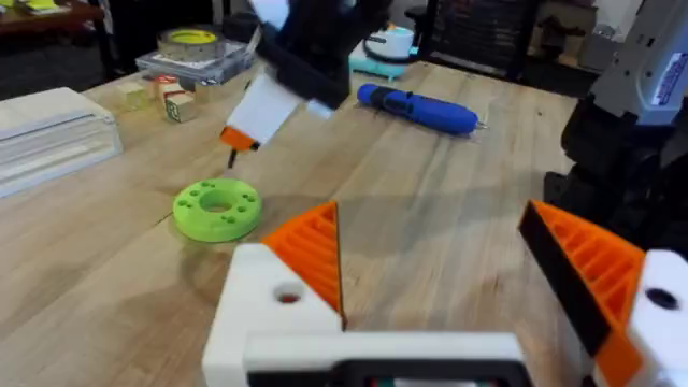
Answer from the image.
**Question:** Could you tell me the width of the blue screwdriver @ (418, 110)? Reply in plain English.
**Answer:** The real width of the blue screwdriver @ (418, 110) is roughly 1.7 inches.

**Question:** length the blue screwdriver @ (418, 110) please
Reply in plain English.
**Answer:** The real-world length of the blue screwdriver @ (418, 110) comes to approximately 8.2 inches.

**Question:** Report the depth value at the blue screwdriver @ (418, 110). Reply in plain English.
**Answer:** The blue screwdriver @ (418, 110) has a depth from the camera of 25.1 inches.

